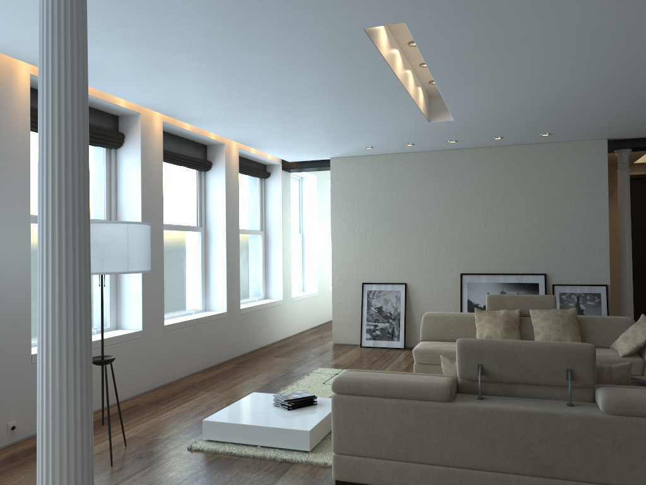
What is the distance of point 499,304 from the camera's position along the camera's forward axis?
6.72 meters

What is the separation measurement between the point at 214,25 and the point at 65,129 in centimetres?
209

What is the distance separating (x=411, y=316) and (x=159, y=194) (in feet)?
14.0

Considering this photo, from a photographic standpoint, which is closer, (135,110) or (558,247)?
(135,110)

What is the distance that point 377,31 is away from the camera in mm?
4162

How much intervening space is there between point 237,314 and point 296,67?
14.3 ft

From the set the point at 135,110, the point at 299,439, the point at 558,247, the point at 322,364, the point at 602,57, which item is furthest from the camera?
the point at 558,247

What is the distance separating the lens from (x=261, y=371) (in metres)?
7.00

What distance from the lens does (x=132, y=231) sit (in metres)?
3.96

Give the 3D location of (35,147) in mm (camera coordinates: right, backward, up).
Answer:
(-2648, -5145, 873)

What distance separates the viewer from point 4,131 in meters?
4.41

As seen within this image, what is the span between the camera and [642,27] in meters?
3.82

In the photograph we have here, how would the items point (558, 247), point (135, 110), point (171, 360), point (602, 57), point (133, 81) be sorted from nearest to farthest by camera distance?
point (602, 57), point (133, 81), point (135, 110), point (171, 360), point (558, 247)

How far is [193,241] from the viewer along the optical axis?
298 inches

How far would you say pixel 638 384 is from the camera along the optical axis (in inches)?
183

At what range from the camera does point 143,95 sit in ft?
17.5

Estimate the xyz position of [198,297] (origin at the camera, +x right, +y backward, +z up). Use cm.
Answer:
(-171, -766, -75)

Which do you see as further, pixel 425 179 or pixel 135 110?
pixel 425 179

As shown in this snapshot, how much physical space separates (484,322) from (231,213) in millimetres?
3711

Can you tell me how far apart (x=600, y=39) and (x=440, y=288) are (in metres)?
4.91

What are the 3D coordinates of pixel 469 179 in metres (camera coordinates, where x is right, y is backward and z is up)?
(2.18, -8.30, 0.93)

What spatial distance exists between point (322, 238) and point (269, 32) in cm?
783

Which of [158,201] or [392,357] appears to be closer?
[158,201]
